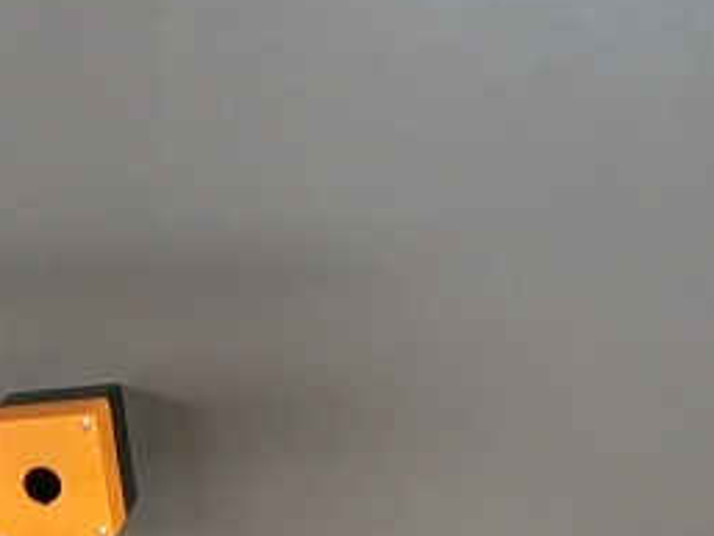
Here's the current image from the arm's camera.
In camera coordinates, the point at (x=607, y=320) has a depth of 0.644 m.
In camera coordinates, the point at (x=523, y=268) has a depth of 0.639 m.
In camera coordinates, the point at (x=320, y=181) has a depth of 0.633 m.
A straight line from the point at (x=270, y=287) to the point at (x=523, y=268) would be 0.151 m long.
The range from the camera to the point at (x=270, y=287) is 0.646 m.
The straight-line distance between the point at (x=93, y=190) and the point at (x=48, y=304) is 0.076 m.
